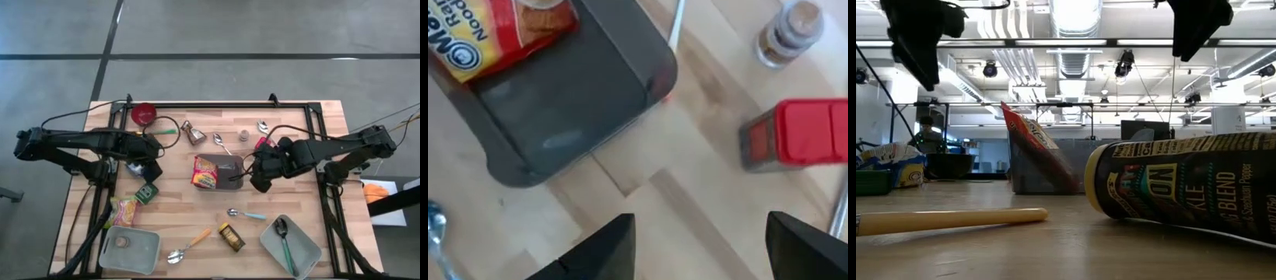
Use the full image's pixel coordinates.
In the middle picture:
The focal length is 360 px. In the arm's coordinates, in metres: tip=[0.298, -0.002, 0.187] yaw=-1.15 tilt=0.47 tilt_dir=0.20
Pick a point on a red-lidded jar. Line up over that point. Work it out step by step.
Red-lidded jar: pixel (806, 136)
Where the gripper would land: (661, 216)
Gap right in the image ≈ 0.095 m
Gap up in the image ≈ 0.057 m
Image right, in the arm's axes = (cos(yaw), sin(yaw)) = (cos(-1.15), sin(-1.15)) = (0.408, -0.913)
Image up, in the arm's axes = (-sin(yaw), cos(yaw)) = (0.913, 0.408)
Move = gap right × image right + gap up × image up = 0.095 × (0.408, -0.913) + 0.057 × (0.913, 0.408) = (0.091, -0.063) m
New position = tip + move = (0.298, -0.002) + (0.091, -0.063) = (0.389, -0.065) m
Length of the move = √(0.091² + (-0.063)²) = 0.111 m
Lined up already (within 0.02 m)? 0.111 ≥ 0.02, so no
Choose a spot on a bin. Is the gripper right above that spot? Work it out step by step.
Bin: pixel (572, 102)
Where the gripper would land: (661, 216)
Gap right in the image ≈ -0.077 m
Gap up in the image ≈ 0.096 m
Image right, in the arm's axes = (cos(yaw), sin(yaw)) = (cos(-1.15), sin(-1.15)) = (0.408, -0.913)
Image up, in the arm's axes = (-sin(yaw), cos(yaw)) = (0.913, 0.408)
Move = gap right × image right + gap up × image up = -0.077 × (0.408, -0.913) + 0.096 × (0.913, 0.408) = (0.056, 0.109) m
New position = tip + move = (0.298, -0.002) + (0.056, 0.109) = (0.354, 0.107) m
Length of the move = √(0.056² + 0.109²) = 0.123 m
Lined up (within 0.02 m)? 0.123 ≥ 0.02, so no
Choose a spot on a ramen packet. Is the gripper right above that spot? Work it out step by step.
Ramen packet: pixel (479, 16)
Where the gripper would land: (661, 216)
Gap right in the image ≈ -0.132 m
Gap up in the image ≈ 0.138 m
Image right, in the arm's axes = (cos(yaw), sin(yaw)) = (cos(-1.15), sin(-1.15)) = (0.408, -0.913)
Image up, in the arm's axes = (-sin(yaw), cos(yaw)) = (0.913, 0.408)
Move = gap right × image right + gap up × image up = -0.132 × (0.408, -0.913) + 0.138 × (0.913, 0.408) = (0.072, 0.177) m
New position = tip + move = (0.298, -0.002) + (0.072, 0.177) = (0.370, 0.175) m
Length of the move = √(0.072² + 0.177²) = 0.191 m
Lined up (within 0.02 m)? 0.191 ≥ 0.02, so no
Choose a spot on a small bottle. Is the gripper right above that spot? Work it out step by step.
Small bottle: pixel (791, 31)
Where the gripper would land: (661, 216)
Gap right in the image ≈ 0.098 m
Gap up in the image ≈ 0.149 m
Image right, in the arm's axes = (cos(yaw), sin(yaw)) = (cos(-1.15), sin(-1.15)) = (0.408, -0.913)
Image up, in the arm's axes = (-sin(yaw), cos(yaw)) = (0.913, 0.408)
Move = gap right × image right + gap up × image up = 0.098 × (0.408, -0.913) + 0.149 × (0.913, 0.408) = (0.176, -0.029) m
New position = tip + move = (0.298, -0.002) + (0.176, -0.029) = (0.474, -0.031) m
Length of the move = √(0.176² + (-0.029)²) = 0.178 m
Lined up (within 0.02 m)? 0.178 ≥ 0.02, so no
